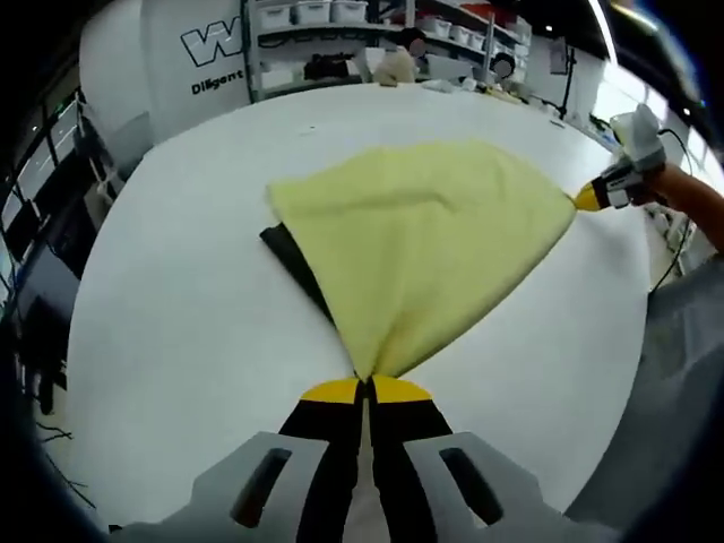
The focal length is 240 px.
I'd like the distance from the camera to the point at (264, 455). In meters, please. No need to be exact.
0.05 m.
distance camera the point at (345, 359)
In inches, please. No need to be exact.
5 in.
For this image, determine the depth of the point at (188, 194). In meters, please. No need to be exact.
0.26 m.
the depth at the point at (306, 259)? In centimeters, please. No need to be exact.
17 cm.
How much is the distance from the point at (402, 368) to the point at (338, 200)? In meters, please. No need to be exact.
0.15 m.
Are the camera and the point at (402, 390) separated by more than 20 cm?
No.
